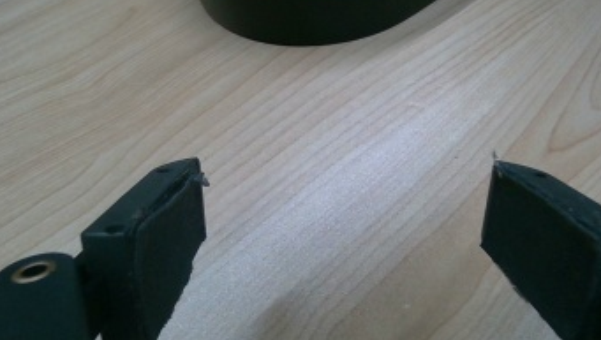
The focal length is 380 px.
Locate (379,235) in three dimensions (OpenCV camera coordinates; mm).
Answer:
(28, 23, 136)

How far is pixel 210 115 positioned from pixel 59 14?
0.464 ft

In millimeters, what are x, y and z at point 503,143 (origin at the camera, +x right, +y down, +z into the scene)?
(81, -11, 150)

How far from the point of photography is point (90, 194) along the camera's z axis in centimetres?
15.9

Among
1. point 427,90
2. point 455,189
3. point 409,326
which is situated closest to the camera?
point 409,326

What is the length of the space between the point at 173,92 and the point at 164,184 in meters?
0.113

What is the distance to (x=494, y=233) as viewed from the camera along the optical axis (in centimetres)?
8.8

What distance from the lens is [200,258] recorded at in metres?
0.139

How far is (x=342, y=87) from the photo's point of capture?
176 mm

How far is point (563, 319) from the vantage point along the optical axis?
2.74 inches

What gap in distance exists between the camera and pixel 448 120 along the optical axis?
0.522ft

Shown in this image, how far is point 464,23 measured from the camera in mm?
189

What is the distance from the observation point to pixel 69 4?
0.239 m

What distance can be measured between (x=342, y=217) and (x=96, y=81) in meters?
0.147

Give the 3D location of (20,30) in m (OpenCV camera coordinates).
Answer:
(-0.168, -0.084, 0.229)

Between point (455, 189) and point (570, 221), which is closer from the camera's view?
point (570, 221)

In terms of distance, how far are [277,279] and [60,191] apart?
10.1cm

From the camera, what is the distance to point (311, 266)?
0.436 ft

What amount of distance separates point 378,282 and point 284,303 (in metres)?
0.032

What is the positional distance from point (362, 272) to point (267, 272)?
0.107ft

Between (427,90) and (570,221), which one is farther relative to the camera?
(427,90)

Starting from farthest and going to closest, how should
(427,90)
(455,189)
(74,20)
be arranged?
(74,20) > (427,90) > (455,189)

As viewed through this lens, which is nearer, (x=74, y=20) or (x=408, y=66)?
(x=408, y=66)
